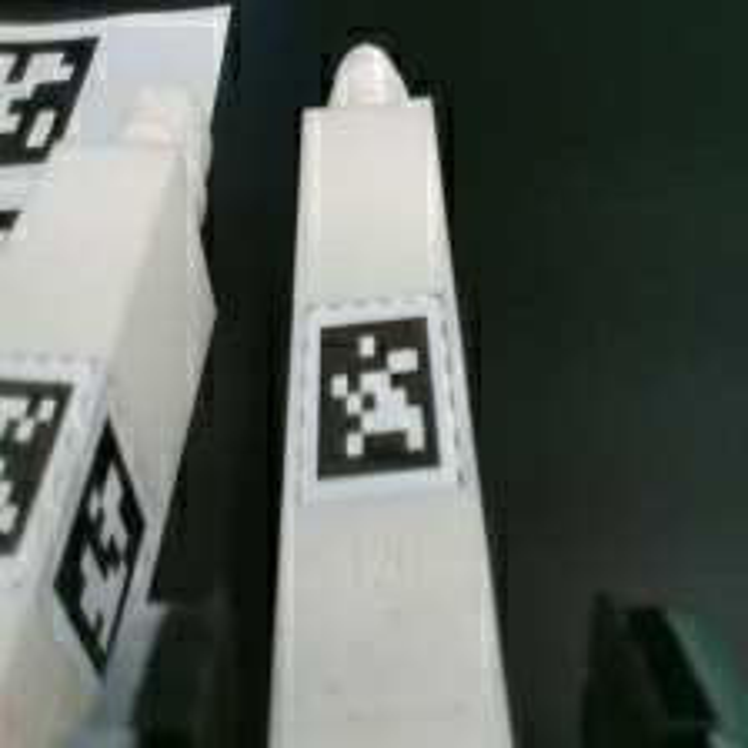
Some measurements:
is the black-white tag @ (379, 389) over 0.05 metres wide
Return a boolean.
false
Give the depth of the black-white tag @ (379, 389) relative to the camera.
roughly 0.085 metres
